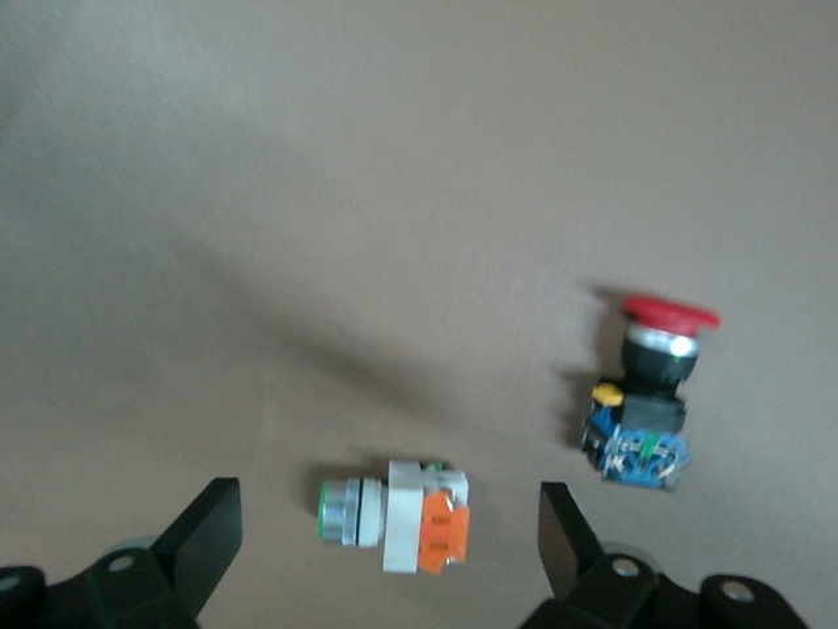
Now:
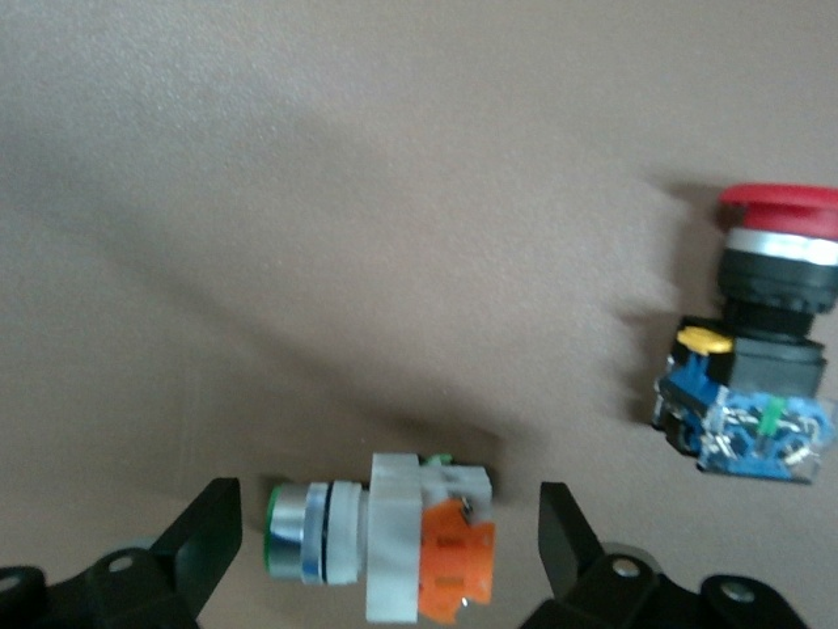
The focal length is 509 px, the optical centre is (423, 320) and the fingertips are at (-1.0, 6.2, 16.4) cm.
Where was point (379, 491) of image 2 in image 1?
[394, 485]
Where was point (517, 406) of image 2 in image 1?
[489, 429]
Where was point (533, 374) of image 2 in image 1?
[500, 408]
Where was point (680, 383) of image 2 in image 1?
[596, 421]
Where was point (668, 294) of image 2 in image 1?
[592, 361]
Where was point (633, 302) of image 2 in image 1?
[568, 365]
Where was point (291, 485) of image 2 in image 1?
[334, 480]
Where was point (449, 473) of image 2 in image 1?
[441, 476]
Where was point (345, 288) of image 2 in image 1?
[376, 344]
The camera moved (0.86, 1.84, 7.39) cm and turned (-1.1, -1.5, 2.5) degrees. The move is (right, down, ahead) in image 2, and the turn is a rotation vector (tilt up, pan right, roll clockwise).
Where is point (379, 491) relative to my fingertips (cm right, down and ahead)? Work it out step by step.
In image 1: (394, 485)
Lens distortion: small
Corrected for the turn = (394, 485) rotated by (1.1, 1.5, -2.5) degrees = (414, 475)
Disparity in x = 414 − 379 = 35 px
Pixels from centre = 414 − 423 = -9 px
Depth = (focal length × move right − pixels from centre × move ahead) / disparity = (509 × 0.86 − (-9) × 7.39) / 35 = (437.74 − (-66.51)) / 35 = 504.25 / 35 = 14.4 cm
Right of the camera = (x − centre x) × depth / focal length = (379 − 423) × 14.4 / 509 = -1.2 cm
Down from the camera = (y − centre y) × depth / focal length = (491 − 320) × 14.4 / 509 = 4.8 cm
Offset = (right, down, depth) − fingertips = (-1.2, 4.8, 14.4) − (-1.0, 6.2, 16.4) = (-0.2, -1.4, -2.0) cm
Would closing now pinch that exact spot? maybe
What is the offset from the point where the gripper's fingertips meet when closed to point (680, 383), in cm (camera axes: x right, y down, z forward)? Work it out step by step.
In image 1: (596, 421)
Lens distortion: small
Corrected for the turn = (596, 421) rotated by (1.1, 1.5, -2.5) degrees = (614, 404)
Disparity in x = 614 − 680 = -66 px
Pixels from centre = 614 − 423 = 191 px
Depth = (focal length × move right − pixels from centre × move ahead) / disparity = (509 × 0.86 − 191 × 7.39) / (-66) = (437.74 − 1411.49) / (-66) = -973.75 / (-66) = 14.8 cm
Right of the camera = (x − centre x) × depth / focal length = (680 − 423) × 14.8 / 509 = 7.5 cm
Down from the camera = (y − centre y) × depth / focal length = (383 − 320) × 14.8 / 509 = 1.8 cm
Offset = (right, down, depth) − fingertips = (7.5, 1.8, 14.8) − (-1.0, 6.2, 16.4) = (8.5, -4.4, -1.6) cm
Would closing now pinch that exact spot? no
